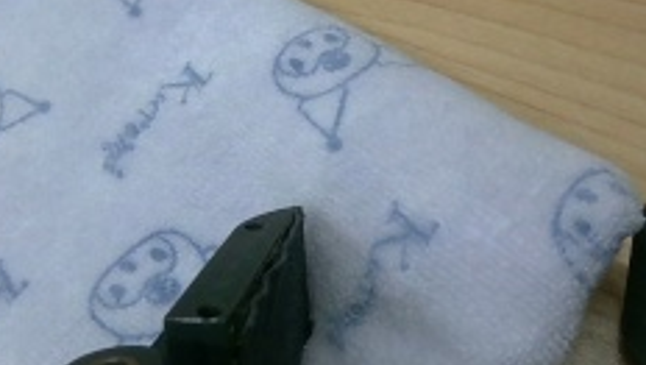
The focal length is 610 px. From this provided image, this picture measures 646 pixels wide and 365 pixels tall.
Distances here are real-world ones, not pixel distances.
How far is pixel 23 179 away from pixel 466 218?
0.09 m

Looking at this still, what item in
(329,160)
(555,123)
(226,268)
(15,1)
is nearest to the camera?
(226,268)

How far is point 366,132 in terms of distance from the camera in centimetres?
10.1

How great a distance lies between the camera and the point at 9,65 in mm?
137

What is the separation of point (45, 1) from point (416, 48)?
0.08 meters

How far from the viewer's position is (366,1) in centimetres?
15.4

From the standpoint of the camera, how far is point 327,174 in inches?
3.60

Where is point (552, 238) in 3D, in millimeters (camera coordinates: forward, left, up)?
(75, -30, -7)

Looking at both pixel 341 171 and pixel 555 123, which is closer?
pixel 341 171

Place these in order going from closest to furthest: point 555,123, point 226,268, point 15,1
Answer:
point 226,268 → point 555,123 → point 15,1

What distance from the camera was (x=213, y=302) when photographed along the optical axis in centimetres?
6.7

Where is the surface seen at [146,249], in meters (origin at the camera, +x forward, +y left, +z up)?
(0.106, 0.029, -0.011)

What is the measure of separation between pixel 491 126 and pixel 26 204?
85mm

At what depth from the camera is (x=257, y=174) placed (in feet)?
0.34

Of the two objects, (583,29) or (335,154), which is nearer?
(335,154)

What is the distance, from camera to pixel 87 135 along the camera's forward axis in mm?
122

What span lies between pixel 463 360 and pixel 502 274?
0.01 metres

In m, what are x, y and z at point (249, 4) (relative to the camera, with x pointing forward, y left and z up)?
(0.126, 0.014, 0.035)

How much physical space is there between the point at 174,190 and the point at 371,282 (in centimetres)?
4.4

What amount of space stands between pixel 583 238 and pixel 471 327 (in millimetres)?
19

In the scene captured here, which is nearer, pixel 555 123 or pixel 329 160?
pixel 329 160

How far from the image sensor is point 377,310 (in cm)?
8.0

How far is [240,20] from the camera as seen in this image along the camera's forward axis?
12.3cm
